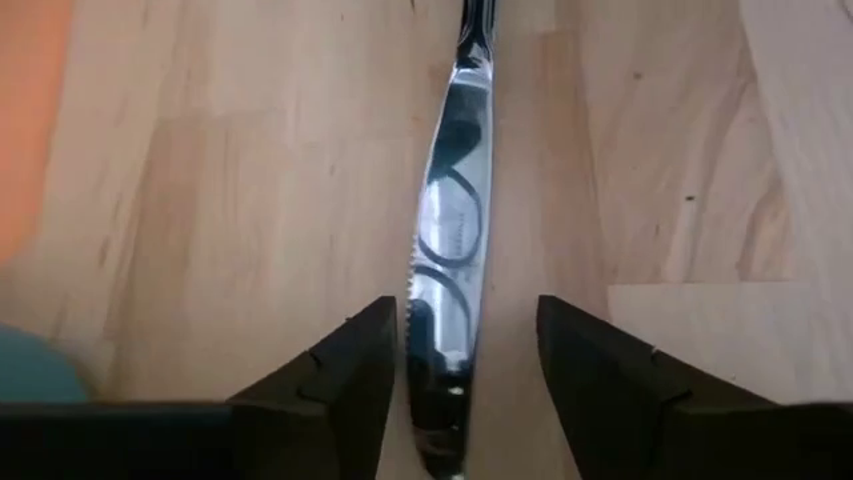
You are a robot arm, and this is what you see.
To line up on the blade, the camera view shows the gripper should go up.
